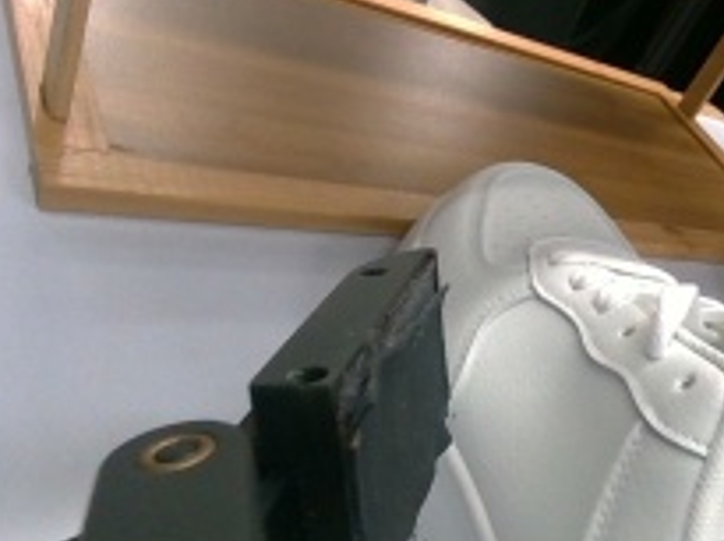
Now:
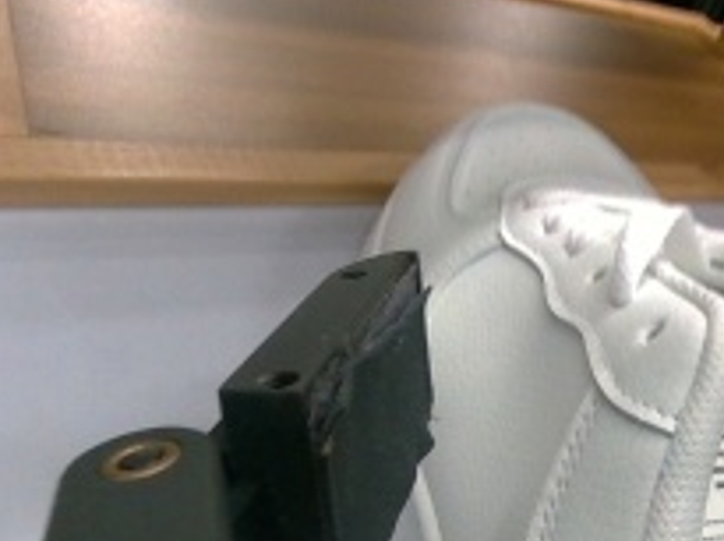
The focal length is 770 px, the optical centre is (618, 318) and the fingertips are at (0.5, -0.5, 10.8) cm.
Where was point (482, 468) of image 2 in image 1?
[534, 473]
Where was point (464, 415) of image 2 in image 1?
[513, 433]
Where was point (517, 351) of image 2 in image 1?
[560, 385]
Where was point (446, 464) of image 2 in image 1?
[497, 469]
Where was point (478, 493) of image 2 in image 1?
[531, 492]
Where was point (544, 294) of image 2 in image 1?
[580, 343]
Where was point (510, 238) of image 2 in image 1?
[542, 291]
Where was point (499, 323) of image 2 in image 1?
[541, 362]
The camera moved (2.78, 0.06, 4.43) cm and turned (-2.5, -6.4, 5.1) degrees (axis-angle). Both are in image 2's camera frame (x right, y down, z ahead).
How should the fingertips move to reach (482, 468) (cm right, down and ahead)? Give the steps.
In image 1: (534, 473)
Lens distortion: small
With the camera's turn undone = (534, 473) rotated by (2.5, 6.4, -5.1) degrees = (633, 441)
Parallax in x = 633 − 482 = 151 px
Pixels from centre = 633 − 618 = 15 px
Depth = (focal length × move right − pixels from centre × move ahead) / parallax = (770 × 2.78 − 15 × 4.43) / 151 = (2140.6 − 66.45) / 151 = 2074.15 / 151 = 13.7 cm
Right of the camera = (x − centre x) × depth / focal length = (482 − 618) × 13.7 / 770 = -2.4 cm
Down from the camera = (y − centre y) × depth / focal length = (468 − 318) × 13.7 / 770 = 2.7 cm
Offset = (right, down, depth) − fingertips = (-2.4, 2.7, 13.7) − (0.5, -0.5, 10.8) = (-2.9, 3.2, 2.9) cm
If I closed now, would that point be between the fingertips? no
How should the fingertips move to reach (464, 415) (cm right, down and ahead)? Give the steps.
In image 1: (513, 433)
Lens distortion: small
With the camera's turn undone = (513, 433) rotated by (2.5, 6.4, -5.1) degrees = (609, 403)
Parallax in x = 609 − 464 = 145 px
Pixels from centre = 609 − 618 = -9 px
Depth = (focal length × move right − pixels from centre × move ahead) / parallax = (770 × 2.78 − (-9) × 4.43) / 145 = (2140.6 − (-39.87)) / 145 = 2180.47 / 145 = 15.0 cm
Right of the camera = (x − centre x) × depth / focal length = (464 − 618) × 15.0 / 770 = -3.0 cm
Down from the camera = (y − centre y) × depth / focal length = (415 − 318) × 15.0 / 770 = 1.9 cm
Offset = (right, down, depth) − fingertips = (-3.0, 1.9, 15.0) − (0.5, -0.5, 10.8) = (-3.5, 2.4, 4.2) cm
If I closed now, would that point be between the fingertips? no
